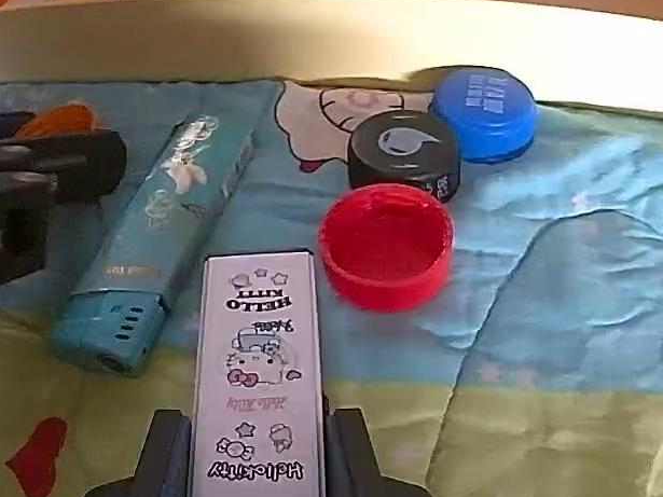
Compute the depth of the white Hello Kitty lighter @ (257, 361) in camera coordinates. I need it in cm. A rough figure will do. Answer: The depth is 13 centimeters.
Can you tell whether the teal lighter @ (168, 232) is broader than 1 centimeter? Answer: Yes
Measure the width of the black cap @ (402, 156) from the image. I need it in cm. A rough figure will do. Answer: I'd estimate 3 centimeters.
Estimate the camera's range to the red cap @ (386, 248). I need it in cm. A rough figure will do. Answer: Estimated at 15 centimeters.
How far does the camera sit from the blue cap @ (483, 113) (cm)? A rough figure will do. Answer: 17 centimeters.
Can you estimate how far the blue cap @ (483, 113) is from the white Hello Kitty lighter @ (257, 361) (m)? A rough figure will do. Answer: Estimated: 0.09 meters.
